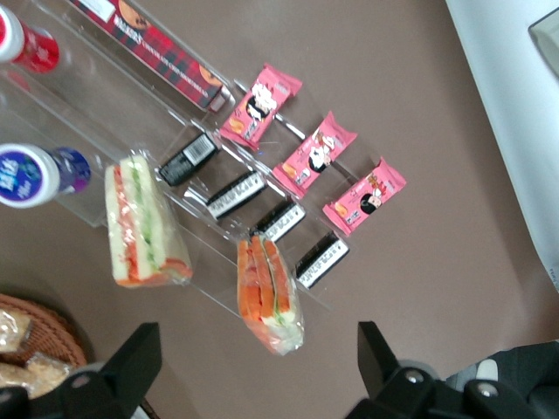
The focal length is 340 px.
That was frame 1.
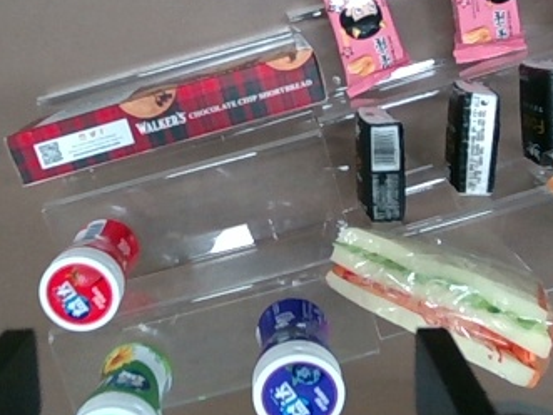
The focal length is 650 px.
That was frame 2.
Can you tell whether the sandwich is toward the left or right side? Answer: right
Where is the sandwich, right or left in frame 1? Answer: left
